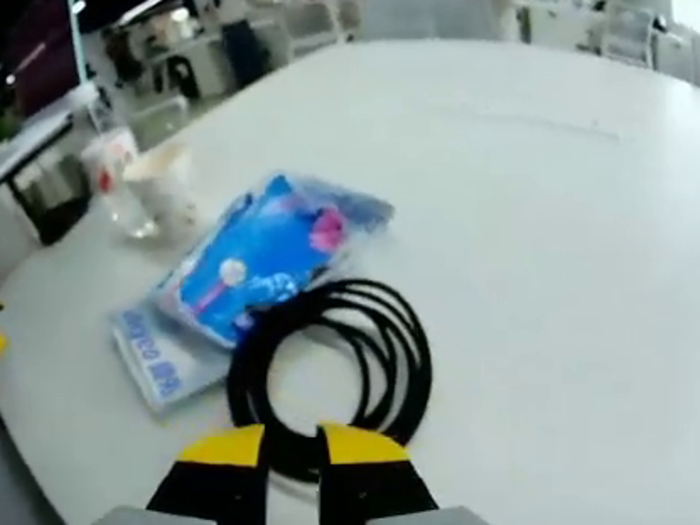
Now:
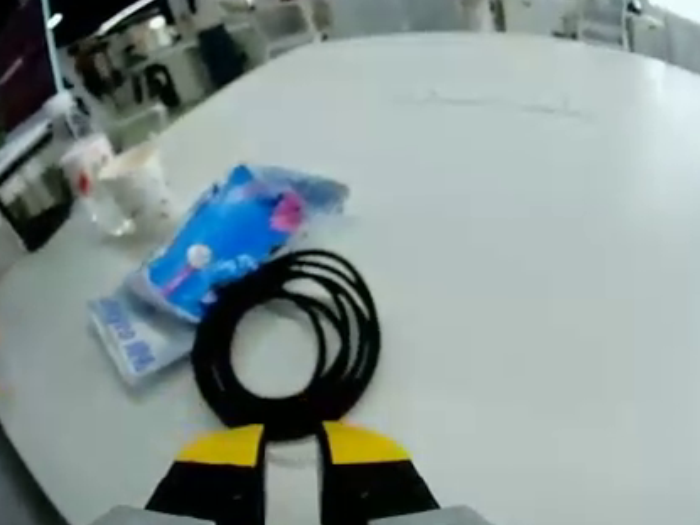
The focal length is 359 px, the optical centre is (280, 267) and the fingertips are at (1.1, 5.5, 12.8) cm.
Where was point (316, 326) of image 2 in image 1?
[360, 359]
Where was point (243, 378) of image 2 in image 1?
[280, 412]
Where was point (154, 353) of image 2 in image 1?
[181, 376]
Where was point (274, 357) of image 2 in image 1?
[312, 387]
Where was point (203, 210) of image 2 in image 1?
[235, 220]
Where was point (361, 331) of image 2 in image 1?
[411, 374]
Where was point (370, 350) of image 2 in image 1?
[420, 394]
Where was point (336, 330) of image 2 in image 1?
[382, 366]
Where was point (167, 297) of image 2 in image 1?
[197, 317]
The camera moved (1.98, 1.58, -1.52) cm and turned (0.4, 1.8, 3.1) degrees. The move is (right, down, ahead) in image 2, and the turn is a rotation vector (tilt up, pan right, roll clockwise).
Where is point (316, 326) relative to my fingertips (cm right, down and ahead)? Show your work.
Same point in image 1: (360, 359)
Lens distortion: too large to triangulate
Depth ~ 20.3 cm
Right of the camera = (x - centre x) * depth / focal length = (316 - 280) * 20.3 / 359 = 2.0 cm
Down from the camera = (y - centre y) * depth / focal length = (326 - 267) * 20.3 / 359 = 3.3 cm
From the fingertips = (right, down, depth) - fingertips = (2.0, 3.3, 20.3) - (1.1, 5.5, 12.8) = (0.9, -2.2, 7.5) cm
Between the fingers? no
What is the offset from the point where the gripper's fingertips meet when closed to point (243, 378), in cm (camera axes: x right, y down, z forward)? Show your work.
Same point in image 1: (280, 412)
Lens distortion: too large to triangulate
Depth ~ 20.3 cm
Right of the camera ~ -2.2 cm
Down from the camera ~ 6.6 cm
From the fingertips = (right, down, depth) - fingertips = (-2.2, 6.6, 20.3) - (1.1, 5.5, 12.8) = (-3.3, 1.1, 7.5) cm
Between the fingers? no
